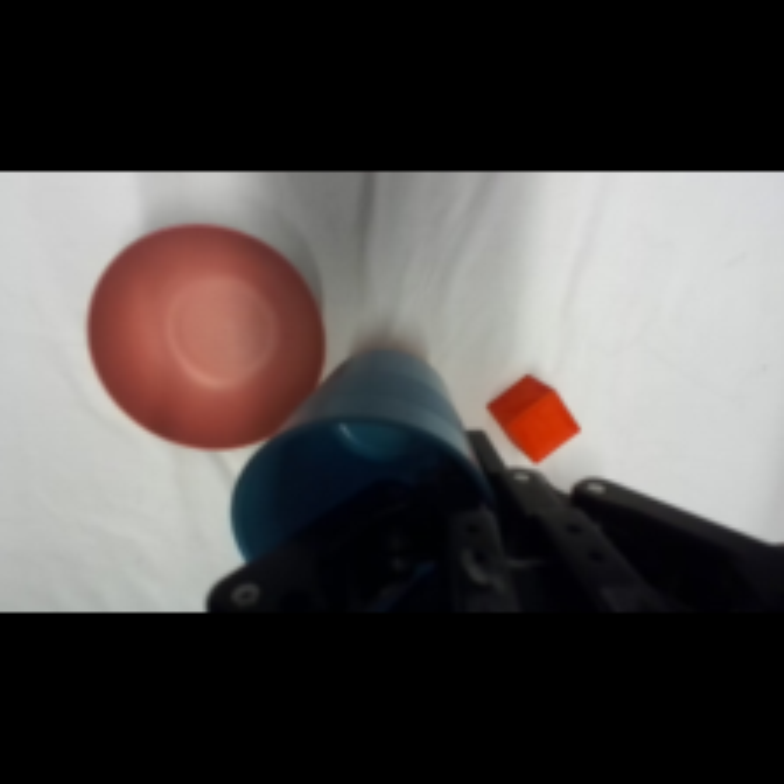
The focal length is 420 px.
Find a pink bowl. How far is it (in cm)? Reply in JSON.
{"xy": [201, 337], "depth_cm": 37.5}
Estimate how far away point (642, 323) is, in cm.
44.6
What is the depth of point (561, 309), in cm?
42.7
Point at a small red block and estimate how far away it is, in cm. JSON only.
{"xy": [533, 411], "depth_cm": 39.7}
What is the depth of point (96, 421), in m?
0.385
